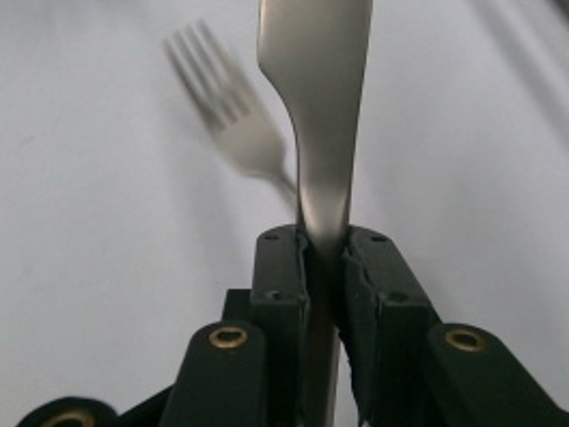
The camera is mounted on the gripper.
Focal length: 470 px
A curtain drawn sideways across the camera's view hides the knife near <315, 1> sooner than the fork near <212, 76>. Was it drawn from the left or right?
[A] left
[B] right
Answer: B
Which way in the image should the knife near <315, 1> be dragged so it ends up nearer the fork near <212, 76>, left or right?
[A] left
[B] right
Answer: A
